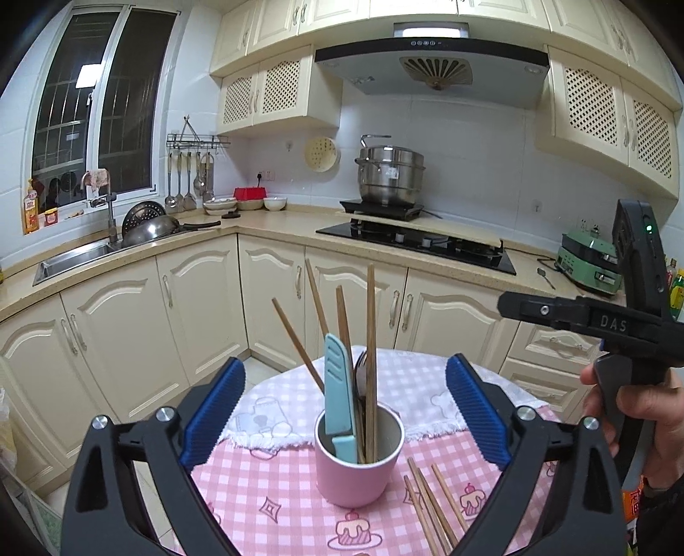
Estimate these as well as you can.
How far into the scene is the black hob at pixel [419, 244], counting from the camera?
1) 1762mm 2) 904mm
2
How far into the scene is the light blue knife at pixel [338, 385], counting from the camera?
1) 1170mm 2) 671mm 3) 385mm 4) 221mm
4
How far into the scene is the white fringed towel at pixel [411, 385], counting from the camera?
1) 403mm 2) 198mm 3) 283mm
1
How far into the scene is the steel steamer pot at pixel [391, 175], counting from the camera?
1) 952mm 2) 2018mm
1
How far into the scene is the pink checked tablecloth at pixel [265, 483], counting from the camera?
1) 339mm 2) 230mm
2
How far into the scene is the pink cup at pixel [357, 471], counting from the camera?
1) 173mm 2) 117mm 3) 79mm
1
